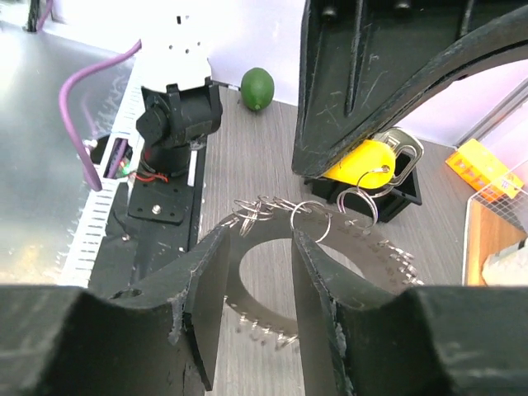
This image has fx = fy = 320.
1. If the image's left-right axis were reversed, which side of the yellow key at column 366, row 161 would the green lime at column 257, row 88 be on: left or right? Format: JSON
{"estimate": "right"}
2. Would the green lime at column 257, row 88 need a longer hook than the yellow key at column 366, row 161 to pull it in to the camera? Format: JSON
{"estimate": "yes"}
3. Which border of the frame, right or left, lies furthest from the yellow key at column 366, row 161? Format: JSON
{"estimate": "left"}
